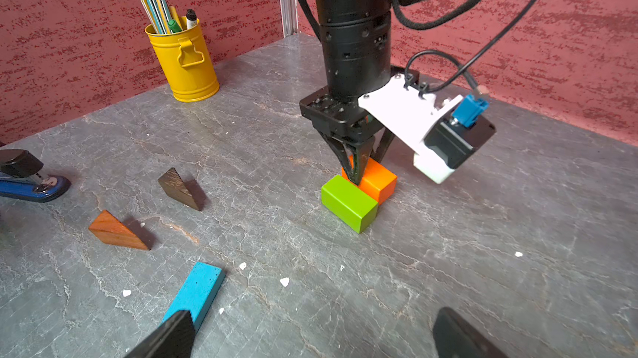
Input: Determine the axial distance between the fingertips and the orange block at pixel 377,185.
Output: roughly 7.3 in
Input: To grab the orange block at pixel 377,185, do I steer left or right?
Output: right
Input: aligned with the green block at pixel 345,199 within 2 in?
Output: no
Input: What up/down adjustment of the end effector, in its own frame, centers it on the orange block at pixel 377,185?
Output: 1.4 in down
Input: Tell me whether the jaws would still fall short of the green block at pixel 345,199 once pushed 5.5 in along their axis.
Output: yes
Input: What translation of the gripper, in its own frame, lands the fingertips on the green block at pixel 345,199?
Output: 1.4 in right, 2.0 in down, 7.1 in forward
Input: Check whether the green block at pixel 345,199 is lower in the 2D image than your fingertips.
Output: no
